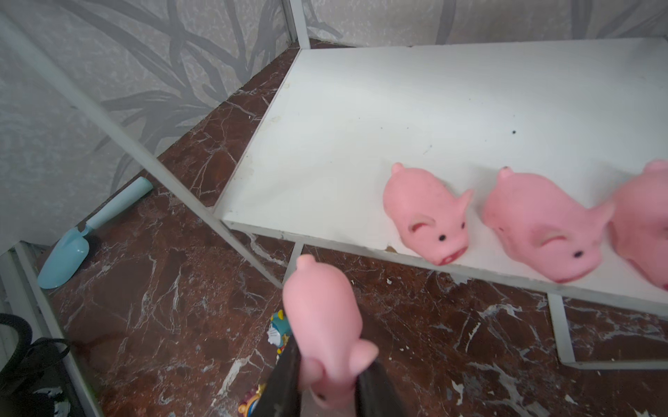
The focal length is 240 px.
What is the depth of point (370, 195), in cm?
14.5
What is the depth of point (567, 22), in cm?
36.4
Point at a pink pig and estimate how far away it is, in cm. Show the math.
Pixel: (548, 232)
Opposite edges: (530, 266), (560, 189)
Apparent size = √((560 - 530)² + (266 - 189)²) = 83 px
Physical size ≈ 3.3 cm
Distance from the camera = focal length · physical size / apparent size = 240 · 3.3 / 83 = 9.5 cm
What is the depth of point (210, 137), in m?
0.473
